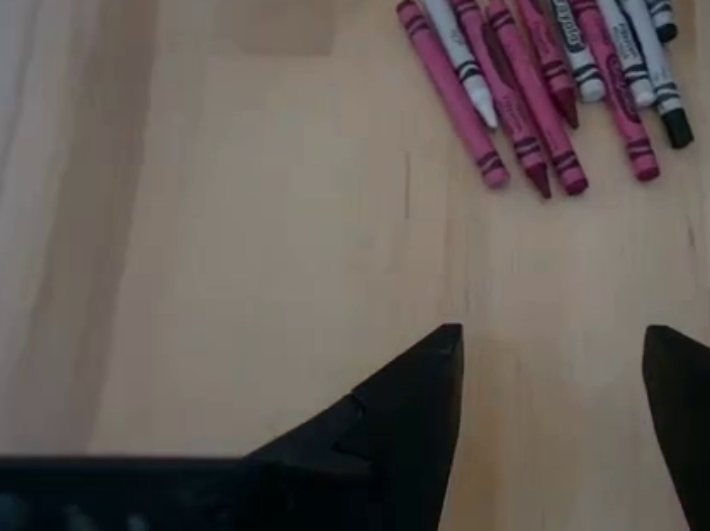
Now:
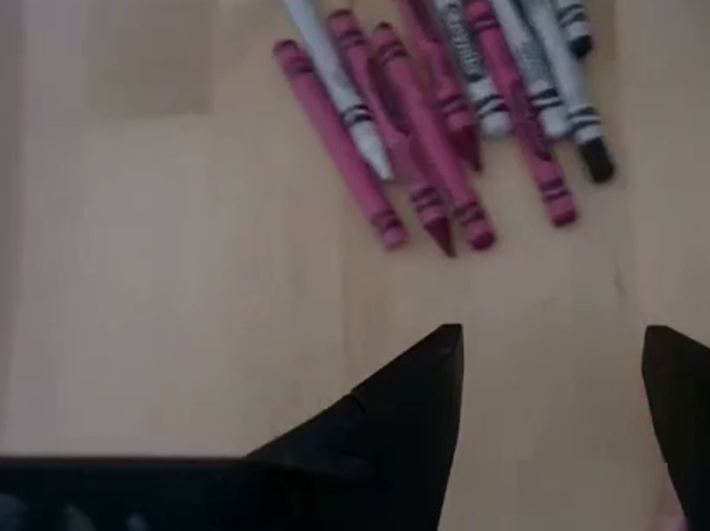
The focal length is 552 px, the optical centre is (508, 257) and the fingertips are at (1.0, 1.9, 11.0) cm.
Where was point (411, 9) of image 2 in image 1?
out of view
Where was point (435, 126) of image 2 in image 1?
[539, 86]
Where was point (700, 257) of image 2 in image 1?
out of view
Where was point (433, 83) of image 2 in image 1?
[538, 50]
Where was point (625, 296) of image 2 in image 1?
[695, 249]
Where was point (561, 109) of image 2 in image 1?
[648, 82]
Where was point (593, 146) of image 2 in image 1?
[675, 116]
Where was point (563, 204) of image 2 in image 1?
[646, 162]
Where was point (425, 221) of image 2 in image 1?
[525, 166]
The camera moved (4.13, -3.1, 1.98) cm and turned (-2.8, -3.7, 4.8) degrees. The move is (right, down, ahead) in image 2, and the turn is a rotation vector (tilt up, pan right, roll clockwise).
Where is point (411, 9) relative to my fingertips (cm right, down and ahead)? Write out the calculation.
In image 1: out of view, so can't triangulate
Depth ≈ 18.0 cm
Right of the camera = (x - centre x) × depth / focal length = (411 - 508) × 18.0 / 552 = -3.2 cm
Down from the camera = (y - centre y) × depth / focal length = (9 - 257) × 18.0 / 552 = -8.1 cm
Offset = (right, down, depth) - fingertips = (-3.2, -8.1, 18.0) - (1.0, 1.9, 11.0) = (-4.2, -10.0, 7.0) cm
Between the fingers? no
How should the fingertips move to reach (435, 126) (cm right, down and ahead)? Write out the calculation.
In image 1: (539, 86)
Lens distortion: small
Corrected for the turn = (539, 86) rotated by (2.8, 3.7, -4.8) degrees = (560, 51)
Shift in x = 560 - 435 = 125 px
Pixels from centre = 560 - 508 = 52 px
Depth = (focal length × move right - pixels from centre × move ahead) / shift = (552 × 4.13 - 52 × 1.98) / 125 = (2279.76 - 102.96) / 125 = 2176.8 / 125 = 17.4 cm
Right of the camera = (x - centre x) × depth / focal length = (435 - 508) × 17.4 / 552 = -2.3 cm
Down from the camera = (y - centre y) × depth / focal length = (126 - 257) × 17.4 / 552 = -4.1 cm
Offset = (right, down, depth) - fingertips = (-2.3, -4.1, 17.4) - (1.0, 1.9, 11.0) = (-3.3, -6.0, 6.4) cm
Between the fingers? no
